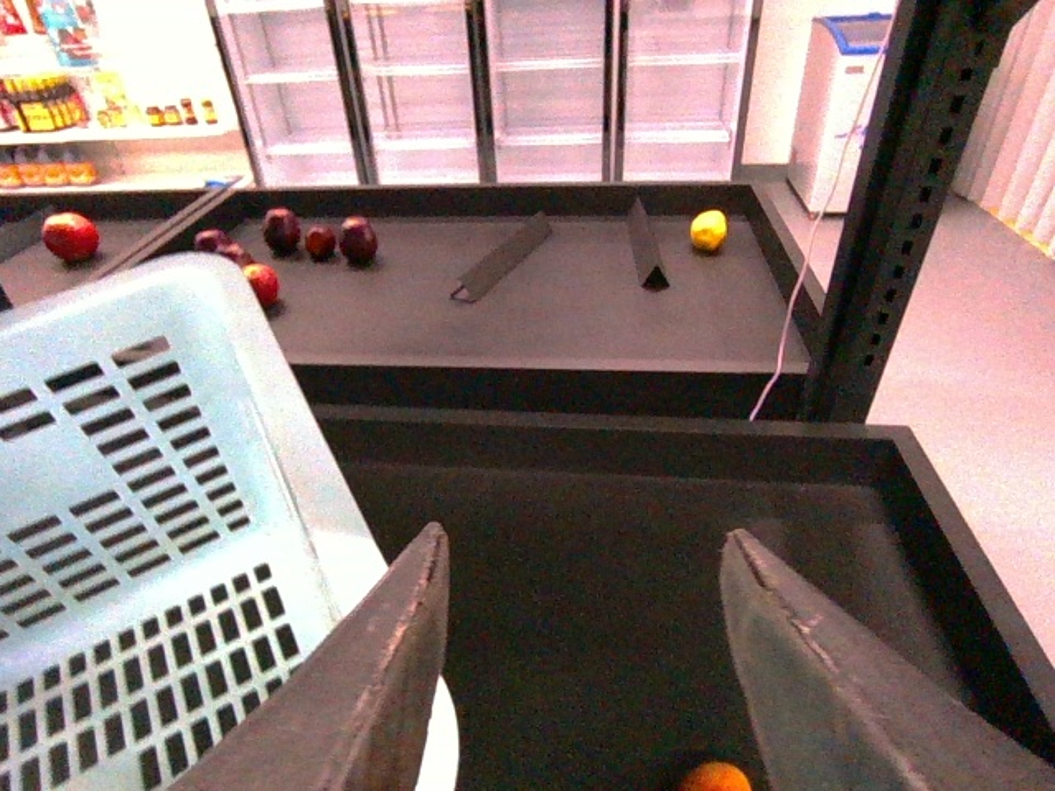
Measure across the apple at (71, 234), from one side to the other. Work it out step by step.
Real span: about 9.1 cm
Edges: (57, 254), (83, 218)
Span in the image = sqrt((83 - 57)^2 + (254 - 218)^2) = 44 px
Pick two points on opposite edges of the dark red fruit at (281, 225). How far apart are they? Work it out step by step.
Real span: about 9.3 cm
Edges: (281, 208), (281, 254)
Span in the image = 254 - 208 = 46 px
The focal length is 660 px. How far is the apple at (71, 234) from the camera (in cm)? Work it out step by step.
Distance = focal length * real span / span in the image = 660 * 9.1 / 44 = 136.5 cm
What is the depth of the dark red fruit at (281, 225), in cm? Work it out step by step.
Distance = focal length * real span / span in the image = 660 * 9.3 / 46 = 133.4 cm
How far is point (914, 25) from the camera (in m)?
0.54
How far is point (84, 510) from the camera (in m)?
0.36
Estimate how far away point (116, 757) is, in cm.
34.4
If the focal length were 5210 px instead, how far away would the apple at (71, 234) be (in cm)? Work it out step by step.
Distance = focal length * real span / span in the image = 5210 * 9.1 / 44 = 1077.5 cm
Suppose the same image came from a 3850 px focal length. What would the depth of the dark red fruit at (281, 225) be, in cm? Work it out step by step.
Distance = focal length * real span / span in the image = 3850 * 9.3 / 46 = 778.4 cm
